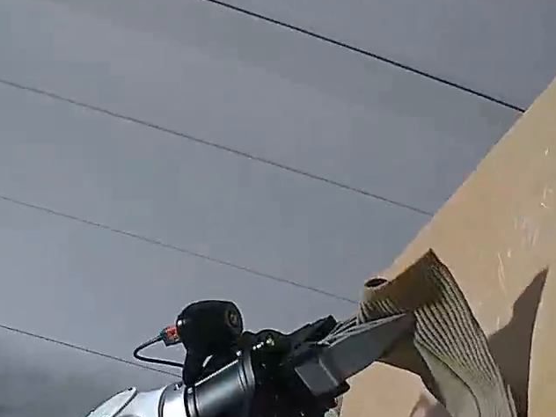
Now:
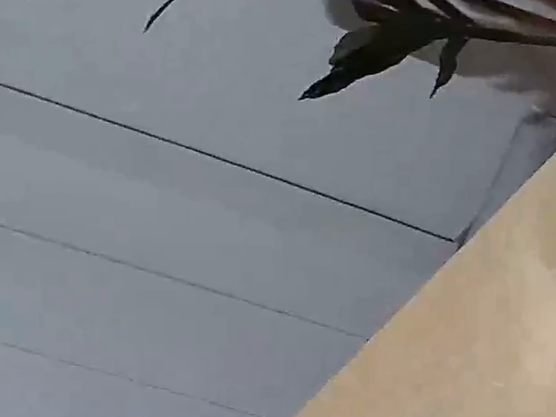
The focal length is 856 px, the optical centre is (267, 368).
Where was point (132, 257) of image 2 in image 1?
[227, 140]
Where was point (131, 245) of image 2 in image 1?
[226, 128]
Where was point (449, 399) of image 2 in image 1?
out of view
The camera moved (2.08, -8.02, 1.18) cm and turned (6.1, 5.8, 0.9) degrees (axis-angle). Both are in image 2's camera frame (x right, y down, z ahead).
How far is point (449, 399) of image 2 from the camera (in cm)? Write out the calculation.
Match in image 1: out of view, so can't triangulate
Estimated depth ≈ 53.0 cm
